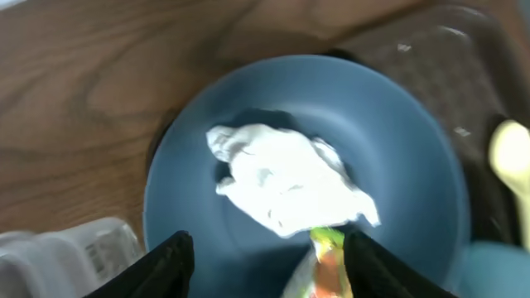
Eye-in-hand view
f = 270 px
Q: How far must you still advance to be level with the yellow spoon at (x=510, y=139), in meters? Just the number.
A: 0.122
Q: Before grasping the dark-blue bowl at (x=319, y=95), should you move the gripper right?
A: yes
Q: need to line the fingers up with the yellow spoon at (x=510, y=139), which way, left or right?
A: right
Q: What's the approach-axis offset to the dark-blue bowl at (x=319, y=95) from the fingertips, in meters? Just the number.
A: 0.124
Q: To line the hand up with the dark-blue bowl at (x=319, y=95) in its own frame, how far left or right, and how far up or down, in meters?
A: right: 0.039; up: 0.021
